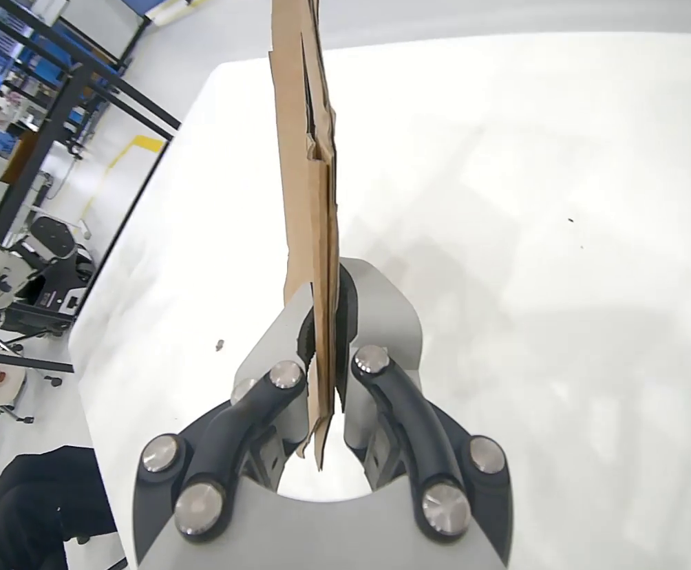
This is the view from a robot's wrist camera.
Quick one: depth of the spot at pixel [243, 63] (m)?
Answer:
0.511 m.
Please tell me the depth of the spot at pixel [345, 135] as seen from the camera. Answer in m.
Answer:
Roughly 0.322 m from the viewpoint.
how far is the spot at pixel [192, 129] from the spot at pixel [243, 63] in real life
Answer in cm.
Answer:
That's roughly 14.0 cm.
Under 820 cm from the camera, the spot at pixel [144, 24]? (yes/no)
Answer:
Yes
